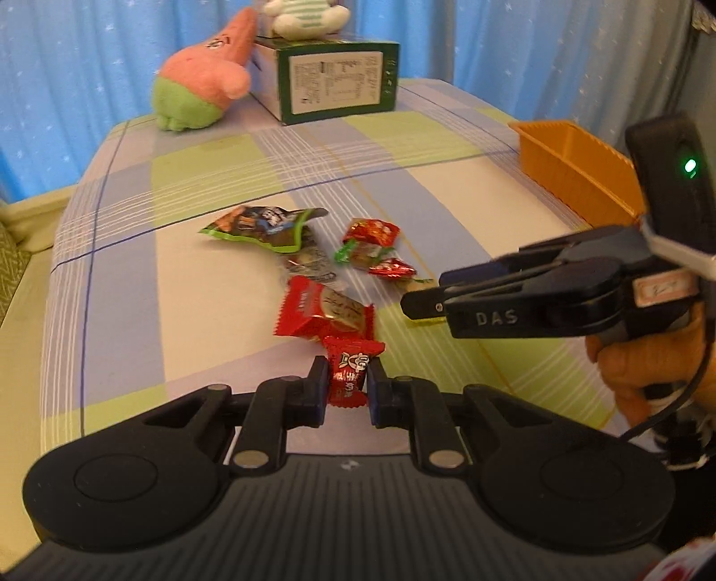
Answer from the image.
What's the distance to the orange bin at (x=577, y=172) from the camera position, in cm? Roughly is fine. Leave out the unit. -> 31
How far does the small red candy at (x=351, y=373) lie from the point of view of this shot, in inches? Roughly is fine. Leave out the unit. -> 5
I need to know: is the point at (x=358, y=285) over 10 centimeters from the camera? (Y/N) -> Y
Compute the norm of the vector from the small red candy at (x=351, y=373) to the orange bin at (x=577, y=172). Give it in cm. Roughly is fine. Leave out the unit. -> 37
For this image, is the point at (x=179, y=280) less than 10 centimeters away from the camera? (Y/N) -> N
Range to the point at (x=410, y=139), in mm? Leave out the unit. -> 446
